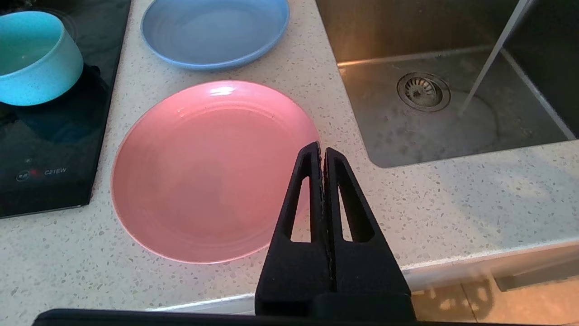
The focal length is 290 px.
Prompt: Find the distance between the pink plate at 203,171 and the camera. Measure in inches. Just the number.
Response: 12.0

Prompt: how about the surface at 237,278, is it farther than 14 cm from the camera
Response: Yep

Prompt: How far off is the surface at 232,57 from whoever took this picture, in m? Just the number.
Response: 0.396

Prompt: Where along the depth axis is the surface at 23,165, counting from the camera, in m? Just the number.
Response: 0.317

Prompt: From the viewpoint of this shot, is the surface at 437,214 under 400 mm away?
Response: Yep

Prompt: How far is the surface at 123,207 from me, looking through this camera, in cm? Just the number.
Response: 26.6

